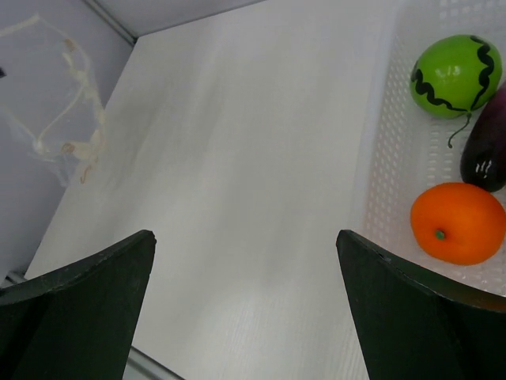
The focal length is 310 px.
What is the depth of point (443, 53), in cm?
30.7
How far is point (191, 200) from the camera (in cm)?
53.0
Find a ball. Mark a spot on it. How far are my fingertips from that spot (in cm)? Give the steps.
Where the fingertips would meet: pixel (245, 234), depth ≈ 14.9 cm
Ball: pixel (455, 75), depth ≈ 30.2 cm
Forward = object depth − fingertip depth = 30.2 − 14.9 = 15.3 cm
Right of the fingertips ≈ 20.3 cm
Down from the fingertips ≈ -13.6 cm
Straight-line distance = √(forward² + right² + down²) = √(15.3² + 20.3² + (-13.6)²) = 28.8 cm
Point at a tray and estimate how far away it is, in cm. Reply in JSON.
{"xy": [387, 158], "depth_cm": 31.7}
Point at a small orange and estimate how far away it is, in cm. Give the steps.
Position in the image: (457, 222)
Edges: (457, 182), (457, 264)
Apparent size = 264 − 182 = 82 px
Actual size ≈ 7.6 cm
Depth = focal length × actual size ÷ apparent size = 310 × 7.6 ÷ 82 = 28.7 cm
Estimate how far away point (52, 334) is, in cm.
7.3
